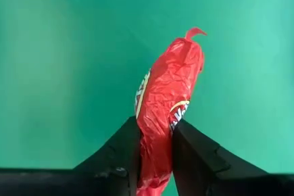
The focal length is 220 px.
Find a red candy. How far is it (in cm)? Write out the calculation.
Pixel: (161, 107)
Opposite edges: (135, 109), (178, 121)
Size in the image = √((178 − 135)² + (121 − 109)²) = 45 px
Actual size ≈ 1.9 cm
Distance from the camera = focal length × actual size ÷ size in the image = 220 × 1.9 ÷ 45 = 9.3 cm
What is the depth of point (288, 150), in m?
0.171
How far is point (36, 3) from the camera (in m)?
0.139
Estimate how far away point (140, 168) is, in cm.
8.8
